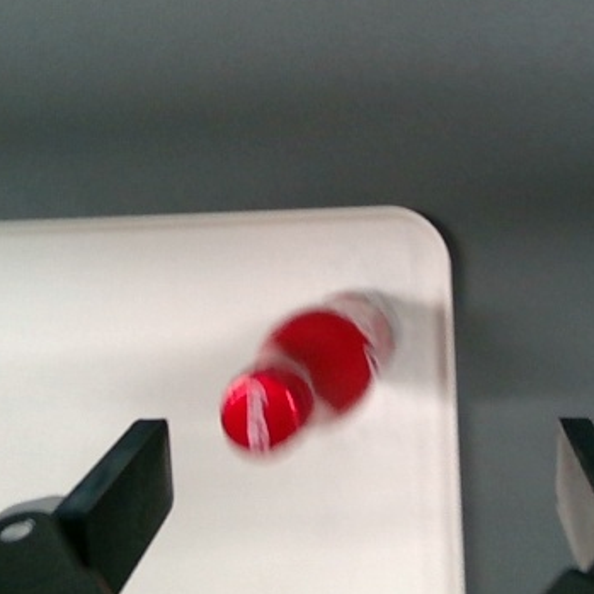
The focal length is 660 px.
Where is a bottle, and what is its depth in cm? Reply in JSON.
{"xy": [319, 359], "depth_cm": 26.7}
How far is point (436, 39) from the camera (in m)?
0.392
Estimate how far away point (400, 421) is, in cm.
38.3
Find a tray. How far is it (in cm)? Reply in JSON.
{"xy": [12, 342], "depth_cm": 40.7}
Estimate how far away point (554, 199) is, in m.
0.381
